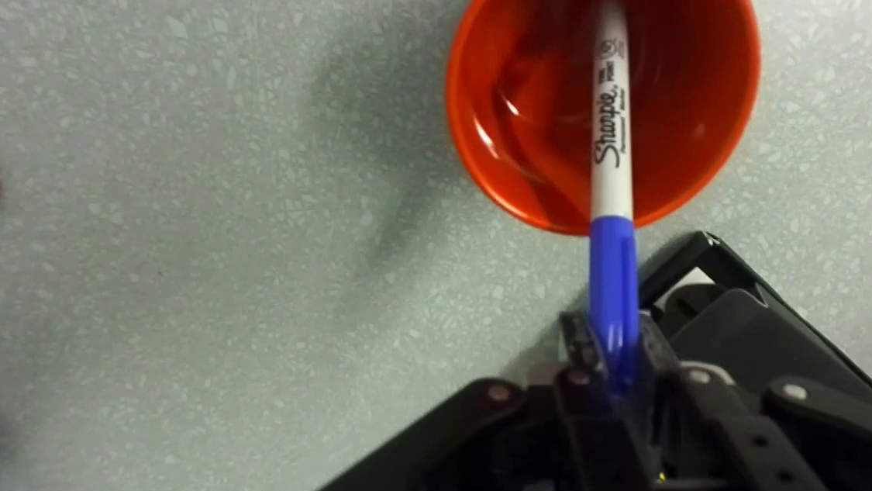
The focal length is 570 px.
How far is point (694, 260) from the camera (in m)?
0.275
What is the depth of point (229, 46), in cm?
23.2
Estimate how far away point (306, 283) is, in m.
0.292
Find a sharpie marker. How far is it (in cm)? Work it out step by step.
Position in the image: (611, 227)
Edges: (591, 197), (632, 197)
Size in pixels = 632 - 591 = 41 px
Physical size ≈ 1.2 cm
Distance = focal length * physical size / size in pixels = 570 * 1.2 / 41 = 16.7 cm
